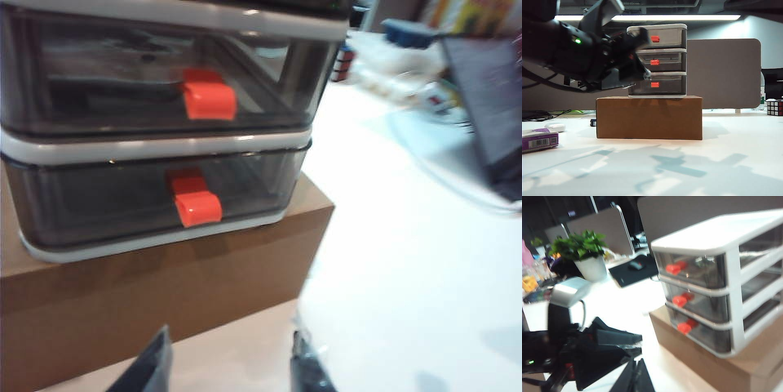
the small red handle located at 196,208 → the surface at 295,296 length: 15.6cm
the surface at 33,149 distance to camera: 12.4cm
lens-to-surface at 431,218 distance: 41.4cm
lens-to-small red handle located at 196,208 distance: 15.4cm
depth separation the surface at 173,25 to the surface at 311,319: 14.5cm
